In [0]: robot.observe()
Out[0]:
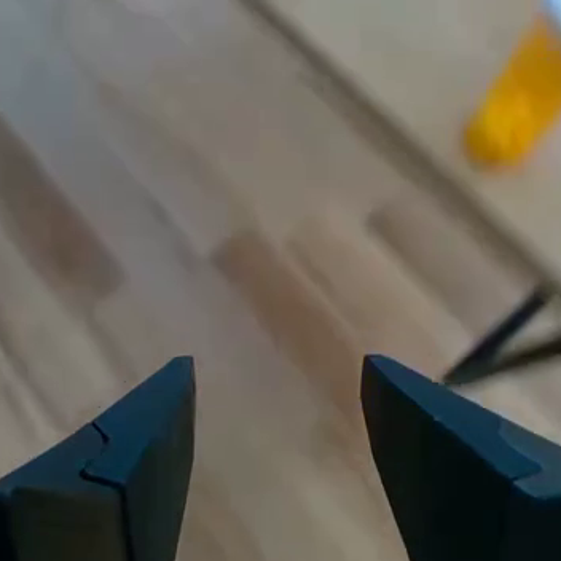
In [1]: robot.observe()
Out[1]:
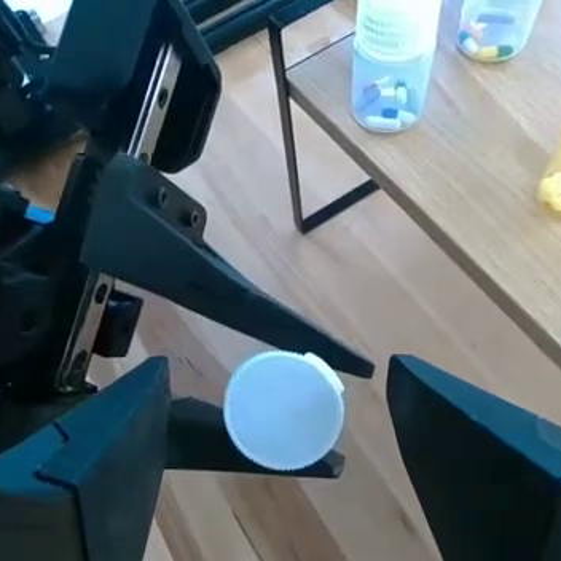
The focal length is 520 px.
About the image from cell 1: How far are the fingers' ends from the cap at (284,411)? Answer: 9 mm
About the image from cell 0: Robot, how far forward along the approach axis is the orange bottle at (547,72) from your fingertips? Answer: 59 mm
